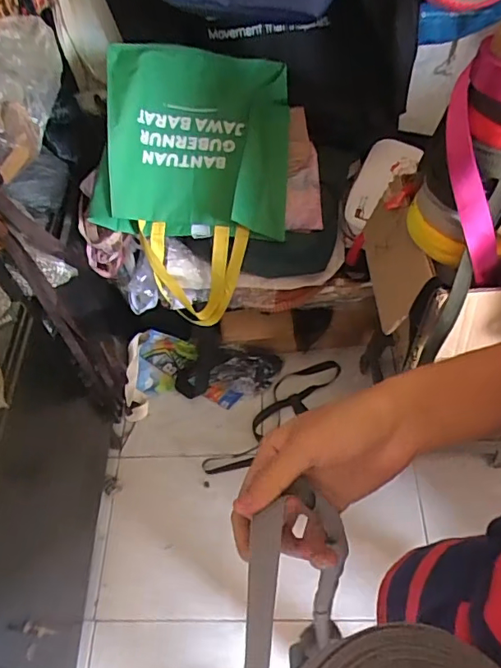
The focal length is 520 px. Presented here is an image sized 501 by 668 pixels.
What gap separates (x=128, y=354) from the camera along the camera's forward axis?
4.821ft

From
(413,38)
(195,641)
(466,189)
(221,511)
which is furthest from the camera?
(221,511)

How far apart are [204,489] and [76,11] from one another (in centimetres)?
110.1

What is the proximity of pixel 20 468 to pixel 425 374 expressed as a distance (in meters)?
1.295

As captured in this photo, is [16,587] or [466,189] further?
[16,587]

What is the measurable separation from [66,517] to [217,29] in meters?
1.219

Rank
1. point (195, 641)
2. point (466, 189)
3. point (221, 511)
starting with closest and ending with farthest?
1. point (466, 189)
2. point (195, 641)
3. point (221, 511)

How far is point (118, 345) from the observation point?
4.703 ft

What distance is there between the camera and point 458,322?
2.582ft

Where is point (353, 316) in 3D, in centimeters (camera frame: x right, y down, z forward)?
(28.0, -4.8, 141.9)

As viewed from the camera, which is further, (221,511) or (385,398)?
(221,511)

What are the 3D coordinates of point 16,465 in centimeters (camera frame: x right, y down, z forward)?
(-60.9, 34.3, 135.9)

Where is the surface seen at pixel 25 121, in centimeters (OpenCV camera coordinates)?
(-35.4, -33.4, 81.8)

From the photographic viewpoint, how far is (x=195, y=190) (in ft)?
3.542

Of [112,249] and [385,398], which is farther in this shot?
[112,249]

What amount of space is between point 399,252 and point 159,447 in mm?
864

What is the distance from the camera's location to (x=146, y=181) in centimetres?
104.5

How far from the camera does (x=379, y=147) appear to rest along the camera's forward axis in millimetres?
1182

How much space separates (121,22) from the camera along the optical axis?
973mm

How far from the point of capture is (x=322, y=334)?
1454 millimetres

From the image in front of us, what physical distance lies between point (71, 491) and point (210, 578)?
0.454 meters

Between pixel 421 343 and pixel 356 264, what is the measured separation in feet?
1.472

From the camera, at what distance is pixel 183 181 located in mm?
1067
